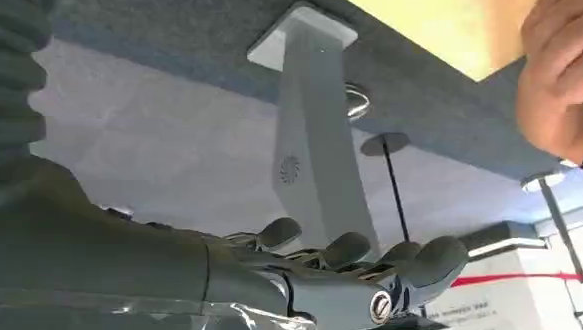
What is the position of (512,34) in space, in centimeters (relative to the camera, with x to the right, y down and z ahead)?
(25.3, -14.9, 46.6)

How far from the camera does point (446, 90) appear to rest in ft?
6.686

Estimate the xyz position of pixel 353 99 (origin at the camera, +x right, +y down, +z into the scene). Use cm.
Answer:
(29.2, -30.5, 199.0)

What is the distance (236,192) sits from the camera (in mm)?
2845

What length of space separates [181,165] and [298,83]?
1.212 metres

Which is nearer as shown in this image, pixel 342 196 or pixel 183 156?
pixel 342 196

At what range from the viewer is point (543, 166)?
10.959ft

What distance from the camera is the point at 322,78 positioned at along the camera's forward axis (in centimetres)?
142.6

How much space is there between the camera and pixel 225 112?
6.426 feet

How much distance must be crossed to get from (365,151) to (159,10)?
150.3cm

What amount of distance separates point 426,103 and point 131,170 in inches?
61.43

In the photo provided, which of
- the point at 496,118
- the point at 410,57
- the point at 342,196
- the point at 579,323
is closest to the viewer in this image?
the point at 342,196

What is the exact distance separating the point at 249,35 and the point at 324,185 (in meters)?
0.632

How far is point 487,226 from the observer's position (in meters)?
4.997

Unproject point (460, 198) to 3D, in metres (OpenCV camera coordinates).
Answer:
(1.535, 0.305, 3.800)

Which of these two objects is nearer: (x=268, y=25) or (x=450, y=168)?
(x=268, y=25)

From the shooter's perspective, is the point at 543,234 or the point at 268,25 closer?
the point at 268,25

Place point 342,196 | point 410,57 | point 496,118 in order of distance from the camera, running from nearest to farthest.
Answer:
point 342,196 < point 410,57 < point 496,118

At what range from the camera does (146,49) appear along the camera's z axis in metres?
1.526

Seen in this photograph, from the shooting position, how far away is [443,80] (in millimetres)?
1944

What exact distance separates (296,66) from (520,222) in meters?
4.661

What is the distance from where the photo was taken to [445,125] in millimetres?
2397

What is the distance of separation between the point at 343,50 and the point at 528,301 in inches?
164.03
